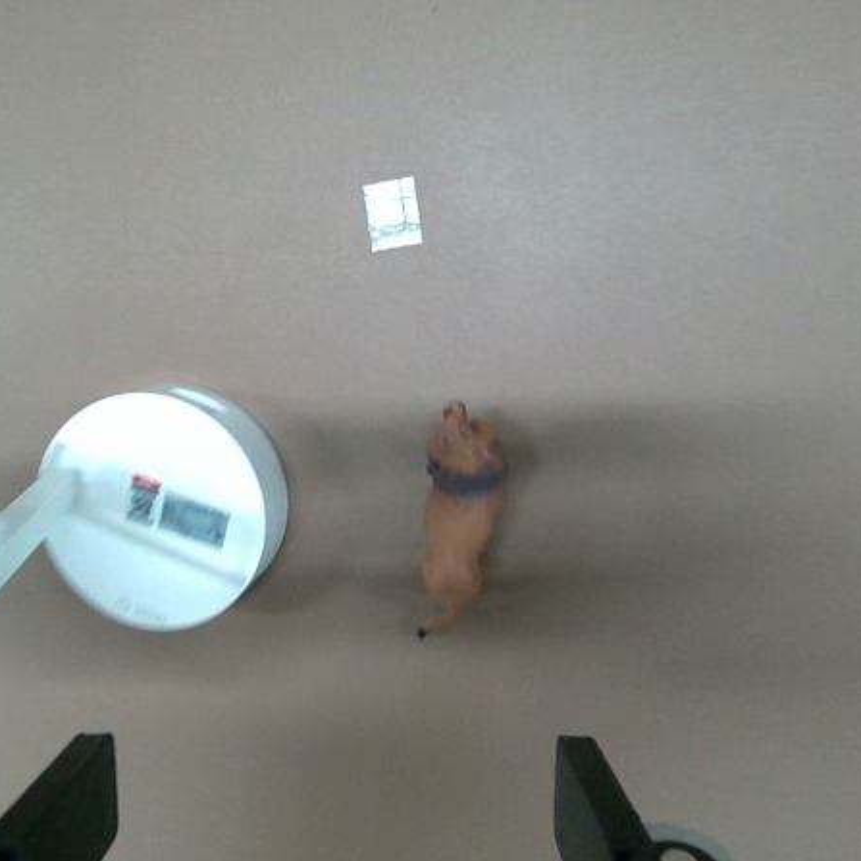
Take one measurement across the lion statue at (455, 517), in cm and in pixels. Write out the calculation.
Actual size ≈ 3.1 cm
Edges: (424, 516), (497, 519)
Apparent size = √((497 - 424)² + (519 - 516)²) = 73 px
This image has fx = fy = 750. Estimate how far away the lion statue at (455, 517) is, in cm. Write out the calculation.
Depth = focal length · actual size / apparent size = 750 · 3.1 / 73 = 31.8 cm
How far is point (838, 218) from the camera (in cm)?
31.4
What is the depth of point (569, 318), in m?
0.341
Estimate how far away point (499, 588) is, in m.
0.374
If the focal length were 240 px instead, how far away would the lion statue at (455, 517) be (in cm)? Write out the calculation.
Depth = focal length · actual size / apparent size = 240 · 3.1 / 73 = 10.2 cm
